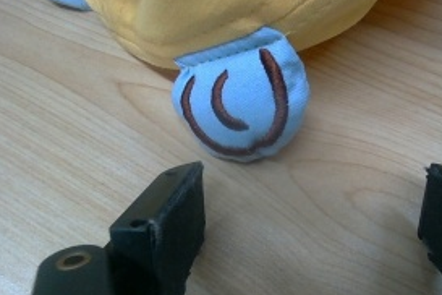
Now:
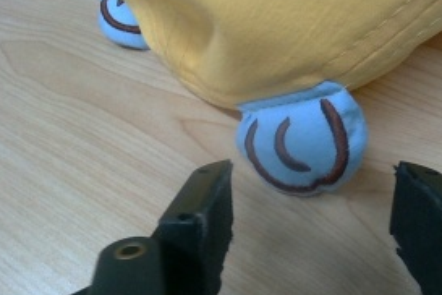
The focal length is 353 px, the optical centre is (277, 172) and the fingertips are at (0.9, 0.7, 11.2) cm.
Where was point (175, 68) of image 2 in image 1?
[113, 26]
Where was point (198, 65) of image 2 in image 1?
[135, 16]
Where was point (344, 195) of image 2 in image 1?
[285, 163]
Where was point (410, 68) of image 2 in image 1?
[358, 45]
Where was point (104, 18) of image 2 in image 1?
out of view
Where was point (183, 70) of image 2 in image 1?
[121, 26]
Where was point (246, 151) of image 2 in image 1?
[182, 109]
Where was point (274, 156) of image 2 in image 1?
[210, 112]
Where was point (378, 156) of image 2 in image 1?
[324, 127]
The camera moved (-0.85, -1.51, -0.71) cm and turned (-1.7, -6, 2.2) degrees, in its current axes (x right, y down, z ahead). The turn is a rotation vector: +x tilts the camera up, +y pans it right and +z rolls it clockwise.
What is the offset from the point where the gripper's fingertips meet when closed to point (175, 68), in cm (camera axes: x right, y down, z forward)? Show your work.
Same point in image 1: (113, 26)
Lens distortion: small
Corrected for the turn = (113, 26) rotated by (1.7, 6, -2.2) degrees = (149, 26)
Parallax in y = 26 - 68 = -42 px
Pixels from centre = 26 - 172 = -146 px
Depth = (focal length × move down - pixels from centre × move ahead) / parallax = (353 × (-1.51) - (-146) × (-0.71)) / (-42) = (-533.03 - 103.66) / (-42) = -636.69 / (-42) = 15.2 cm
Right of the camera = (x - centre x) × depth / focal length = (175 - 277) × 15.2 / 353 = -4.4 cm
Down from the camera = (y - centre y) × depth / focal length = (68 - 172) × 15.2 / 353 = -4.5 cm
From the fingertips = (right, down, depth) - fingertips = (-4.4, -4.5, 15.2) - (0.9, 0.7, 11.2) = (-5.3, -5.2, 4.0) cm
Between the fingers? no
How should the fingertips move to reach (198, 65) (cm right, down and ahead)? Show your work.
Same point in image 1: (135, 16)
Lens distortion: small
Corrected for the turn = (135, 16) rotated by (1.7, 6, -2.2) degrees = (169, 14)
Parallax in y = 14 - 65 = -51 px
Pixels from centre = 14 - 172 = -158 px
Depth = (focal length × move down - pixels from centre × move ahead) / parallax = (353 × (-1.51) - (-158) × (-0.71)) / (-51) = (-533.03 - 112.18) / (-51) = -645.21 / (-51) = 12.7 cm
Right of the camera = (x - centre x) × depth / focal length = (198 - 277) × 12.7 / 353 = -2.8 cm
Down from the camera = (y - centre y) × depth / focal length = (65 - 172) × 12.7 / 353 = -3.8 cm
From the fingertips = (right, down, depth) - fingertips = (-2.8, -3.8, 12.7) - (0.9, 0.7, 11.2) = (-3.7, -4.5, 1.5) cm
Between the fingers? no
